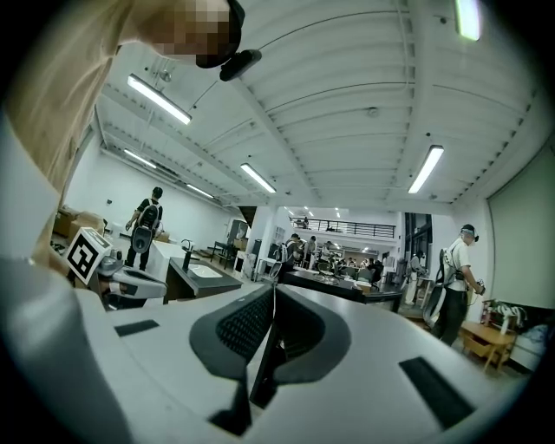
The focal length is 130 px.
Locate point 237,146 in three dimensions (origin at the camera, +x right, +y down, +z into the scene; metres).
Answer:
(-0.902, -1.613, 2.549)

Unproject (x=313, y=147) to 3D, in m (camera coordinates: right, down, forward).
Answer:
(0.609, -1.302, 2.134)

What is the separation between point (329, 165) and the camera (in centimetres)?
244.6

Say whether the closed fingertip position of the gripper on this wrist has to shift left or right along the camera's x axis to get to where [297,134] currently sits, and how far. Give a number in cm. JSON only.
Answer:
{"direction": "right", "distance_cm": 30.1}

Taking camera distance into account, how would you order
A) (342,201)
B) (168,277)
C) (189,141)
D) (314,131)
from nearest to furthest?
(168,277) → (314,131) → (189,141) → (342,201)

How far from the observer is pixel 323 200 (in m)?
3.927

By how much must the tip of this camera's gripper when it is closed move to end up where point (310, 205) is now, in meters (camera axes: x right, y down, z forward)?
(1.015, -0.561, 4.007)

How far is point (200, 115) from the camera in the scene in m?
1.835

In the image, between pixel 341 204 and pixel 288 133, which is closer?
pixel 288 133

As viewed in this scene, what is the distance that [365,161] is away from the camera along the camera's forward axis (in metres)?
2.047

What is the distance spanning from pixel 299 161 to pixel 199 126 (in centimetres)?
220.0

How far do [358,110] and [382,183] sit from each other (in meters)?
1.811

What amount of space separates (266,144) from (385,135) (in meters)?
2.024

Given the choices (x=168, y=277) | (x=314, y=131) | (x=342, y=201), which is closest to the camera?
(x=168, y=277)

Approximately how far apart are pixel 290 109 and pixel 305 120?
264mm

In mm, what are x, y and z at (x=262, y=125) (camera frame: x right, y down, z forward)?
(-251, -1426, 1707)

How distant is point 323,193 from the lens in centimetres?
363.5

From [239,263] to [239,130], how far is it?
12.017 ft

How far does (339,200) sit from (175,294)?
4.192 meters

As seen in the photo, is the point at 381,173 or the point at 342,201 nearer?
the point at 381,173

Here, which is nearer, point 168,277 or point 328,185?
point 168,277

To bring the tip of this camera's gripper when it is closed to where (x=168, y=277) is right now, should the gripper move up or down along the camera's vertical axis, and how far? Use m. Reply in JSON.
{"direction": "down", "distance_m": 0.615}

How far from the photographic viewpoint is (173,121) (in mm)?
1976

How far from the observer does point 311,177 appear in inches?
119.08

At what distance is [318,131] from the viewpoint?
176.8 cm

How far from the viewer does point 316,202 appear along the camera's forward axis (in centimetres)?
398.8

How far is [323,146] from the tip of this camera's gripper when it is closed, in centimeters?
249.2
